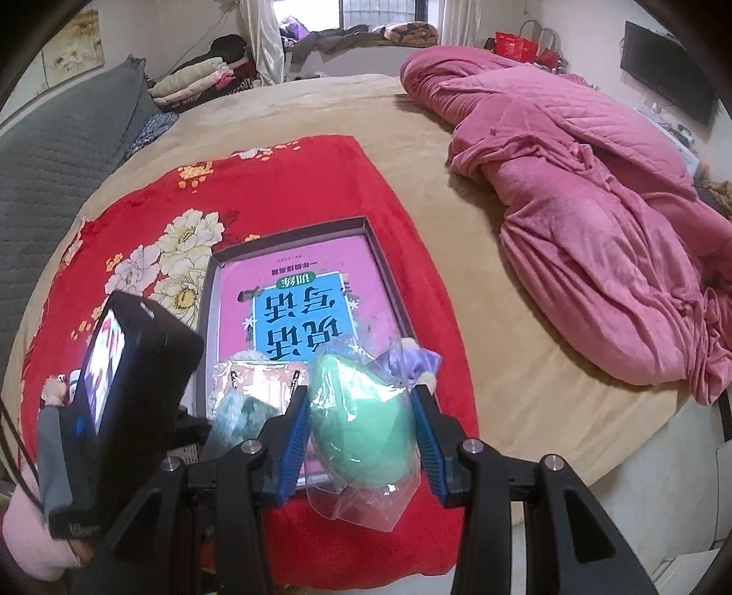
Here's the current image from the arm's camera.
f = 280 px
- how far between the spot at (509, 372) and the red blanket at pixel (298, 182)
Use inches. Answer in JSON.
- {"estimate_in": 18.3}
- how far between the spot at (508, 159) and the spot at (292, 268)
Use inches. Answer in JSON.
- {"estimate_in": 14.4}
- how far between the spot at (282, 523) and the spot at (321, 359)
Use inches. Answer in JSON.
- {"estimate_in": 7.9}
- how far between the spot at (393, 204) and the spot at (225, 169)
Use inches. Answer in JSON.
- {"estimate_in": 16.0}
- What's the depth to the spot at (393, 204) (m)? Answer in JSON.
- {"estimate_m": 0.423}
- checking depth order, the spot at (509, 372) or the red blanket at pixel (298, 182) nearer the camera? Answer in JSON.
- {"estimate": "spot at (509, 372)"}
